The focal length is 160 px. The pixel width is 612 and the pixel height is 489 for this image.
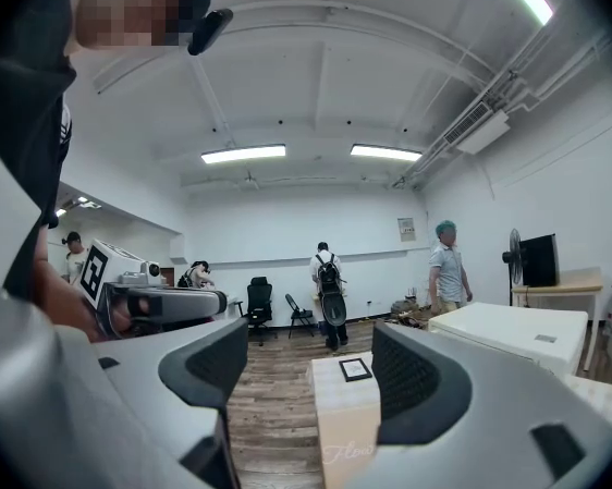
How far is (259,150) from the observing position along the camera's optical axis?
2.032 m

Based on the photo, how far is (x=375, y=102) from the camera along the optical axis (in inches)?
73.32

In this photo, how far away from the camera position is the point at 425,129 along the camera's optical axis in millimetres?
2177

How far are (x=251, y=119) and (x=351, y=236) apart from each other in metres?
2.824

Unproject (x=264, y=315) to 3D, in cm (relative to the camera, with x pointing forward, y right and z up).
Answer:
(282.8, -76.7, -129.3)

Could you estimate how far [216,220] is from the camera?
3.322 m

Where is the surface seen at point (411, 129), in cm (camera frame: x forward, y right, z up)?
(224.2, 185.2, 204.7)

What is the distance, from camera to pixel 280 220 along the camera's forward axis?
11.043 feet

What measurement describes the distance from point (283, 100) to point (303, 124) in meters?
0.526

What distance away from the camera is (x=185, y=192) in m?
3.231

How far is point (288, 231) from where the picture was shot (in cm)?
334.1

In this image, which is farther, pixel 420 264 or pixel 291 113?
pixel 420 264

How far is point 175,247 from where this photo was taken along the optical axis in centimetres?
309.3

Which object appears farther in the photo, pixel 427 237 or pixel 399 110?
pixel 427 237

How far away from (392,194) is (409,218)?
714mm

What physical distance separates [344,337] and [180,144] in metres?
4.279

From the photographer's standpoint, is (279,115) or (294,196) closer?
(279,115)
